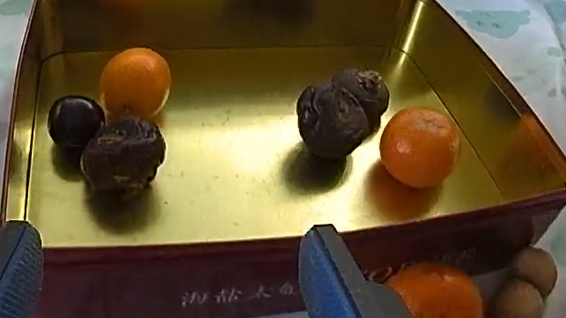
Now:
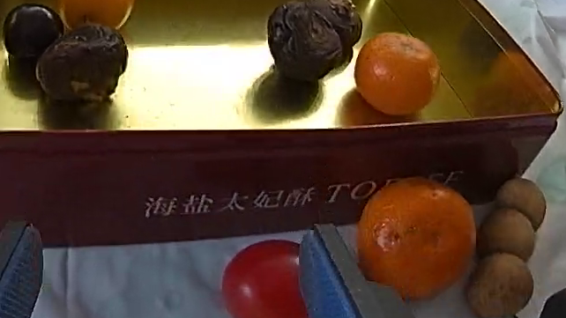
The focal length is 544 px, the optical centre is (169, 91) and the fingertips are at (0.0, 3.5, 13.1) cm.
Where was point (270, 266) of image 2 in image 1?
out of view
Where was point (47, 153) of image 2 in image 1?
[93, 248]
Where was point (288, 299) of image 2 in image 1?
out of view
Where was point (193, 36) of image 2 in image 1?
[227, 115]
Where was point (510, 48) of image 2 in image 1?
[527, 114]
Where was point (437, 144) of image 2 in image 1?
[452, 230]
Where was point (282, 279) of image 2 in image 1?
out of view
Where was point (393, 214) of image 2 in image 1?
[405, 296]
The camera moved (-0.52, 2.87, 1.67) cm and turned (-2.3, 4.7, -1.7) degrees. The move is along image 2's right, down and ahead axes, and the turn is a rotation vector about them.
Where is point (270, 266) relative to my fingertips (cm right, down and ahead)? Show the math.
Match in image 1: out of view, so can't triangulate
Depth by eye ~ 14.5 cm
Right of the camera ~ 2.8 cm
Down from the camera ~ 4.9 cm
From the fingertips = (right, down, depth) - fingertips = (2.8, 4.9, 14.5) - (0.0, 3.5, 13.1) = (2.8, 1.4, 1.4) cm
Would closing now pinch that exact spot? maybe
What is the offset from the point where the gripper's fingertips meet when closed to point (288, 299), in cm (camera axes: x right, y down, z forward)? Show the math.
Match in image 1: out of view, so can't triangulate
Depth by eye ~ 14.1 cm
Right of the camera ~ 3.3 cm
Down from the camera ~ 5.8 cm
From the fingertips = (right, down, depth) - fingertips = (3.3, 5.8, 14.1) - (0.0, 3.5, 13.1) = (3.3, 2.3, 1.0) cm
Would closing now pinch that exact spot? no
